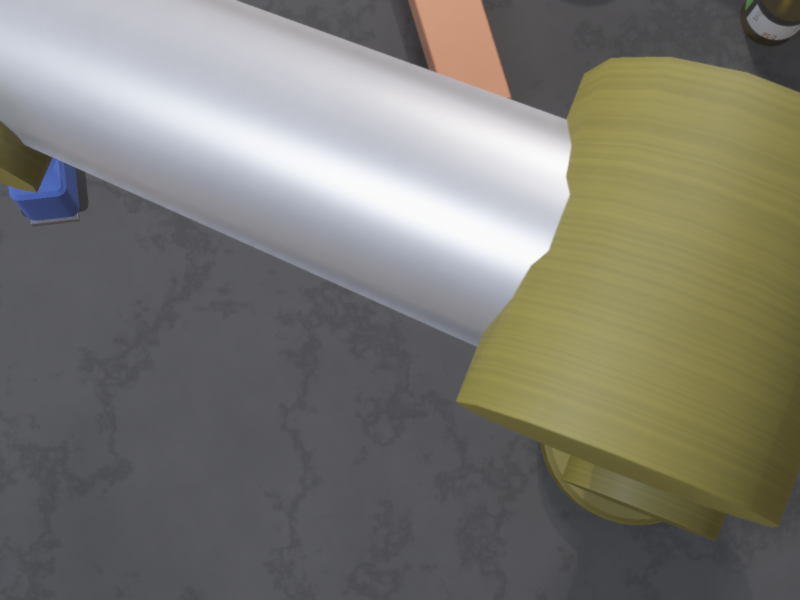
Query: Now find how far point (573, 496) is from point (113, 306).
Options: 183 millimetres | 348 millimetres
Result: 348 millimetres
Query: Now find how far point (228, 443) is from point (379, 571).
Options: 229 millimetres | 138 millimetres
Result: 138 millimetres
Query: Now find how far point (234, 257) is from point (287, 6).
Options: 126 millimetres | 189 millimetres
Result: 189 millimetres
